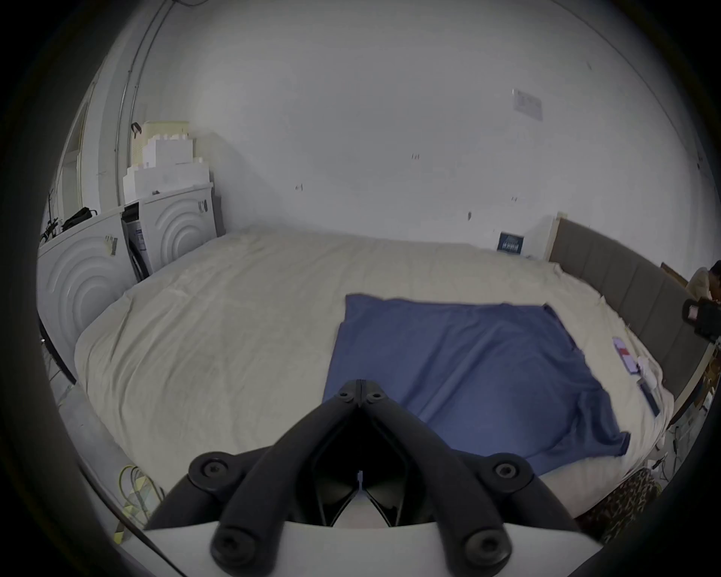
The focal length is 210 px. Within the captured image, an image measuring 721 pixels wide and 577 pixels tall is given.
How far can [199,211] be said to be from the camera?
988mm

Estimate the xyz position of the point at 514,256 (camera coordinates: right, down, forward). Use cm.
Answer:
(85.3, -18.1, 97.9)

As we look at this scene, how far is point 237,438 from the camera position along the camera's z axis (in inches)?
8.47

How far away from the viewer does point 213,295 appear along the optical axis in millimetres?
512

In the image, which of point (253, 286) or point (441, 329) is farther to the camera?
point (253, 286)

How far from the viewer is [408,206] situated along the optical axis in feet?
3.545

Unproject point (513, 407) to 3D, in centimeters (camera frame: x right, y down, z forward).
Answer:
(26.1, 20.2, 26.6)

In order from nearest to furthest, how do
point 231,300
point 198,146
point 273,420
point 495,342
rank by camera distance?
point 273,420, point 495,342, point 231,300, point 198,146

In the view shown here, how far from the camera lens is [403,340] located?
16.32 inches

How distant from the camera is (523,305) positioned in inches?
19.90

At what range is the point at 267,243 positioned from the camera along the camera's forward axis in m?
0.920

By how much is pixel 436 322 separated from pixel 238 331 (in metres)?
0.442

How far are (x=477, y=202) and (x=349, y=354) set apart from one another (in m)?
1.095

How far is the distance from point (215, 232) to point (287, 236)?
0.600m

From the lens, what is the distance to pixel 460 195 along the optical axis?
100.5cm

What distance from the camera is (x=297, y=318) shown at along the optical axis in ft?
1.505

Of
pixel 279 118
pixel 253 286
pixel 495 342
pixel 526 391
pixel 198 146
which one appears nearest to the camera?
pixel 526 391

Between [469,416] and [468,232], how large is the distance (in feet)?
3.527

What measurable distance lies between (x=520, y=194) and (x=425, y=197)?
58.8 cm

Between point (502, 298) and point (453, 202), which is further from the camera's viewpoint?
point (453, 202)

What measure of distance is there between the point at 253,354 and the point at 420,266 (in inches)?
24.41

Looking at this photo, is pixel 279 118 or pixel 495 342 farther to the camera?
pixel 279 118

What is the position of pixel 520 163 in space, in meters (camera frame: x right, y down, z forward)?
(0.904, -0.710, 0.841)
